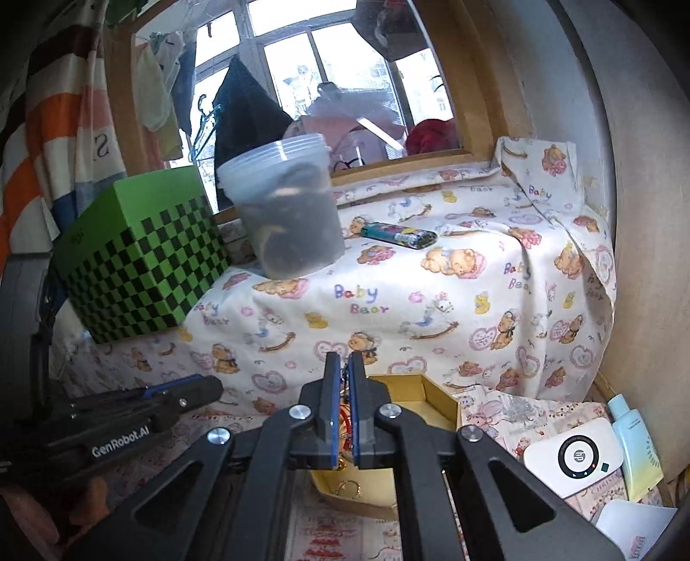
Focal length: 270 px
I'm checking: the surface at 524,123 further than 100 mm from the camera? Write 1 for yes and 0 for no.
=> 1
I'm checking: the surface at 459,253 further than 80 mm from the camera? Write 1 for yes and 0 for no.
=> 1
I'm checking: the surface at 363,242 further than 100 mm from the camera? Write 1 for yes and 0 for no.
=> 1
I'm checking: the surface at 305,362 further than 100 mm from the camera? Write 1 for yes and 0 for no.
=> 1
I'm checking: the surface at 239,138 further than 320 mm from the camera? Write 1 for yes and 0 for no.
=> 1
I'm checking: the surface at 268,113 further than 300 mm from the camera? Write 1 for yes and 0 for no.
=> 1
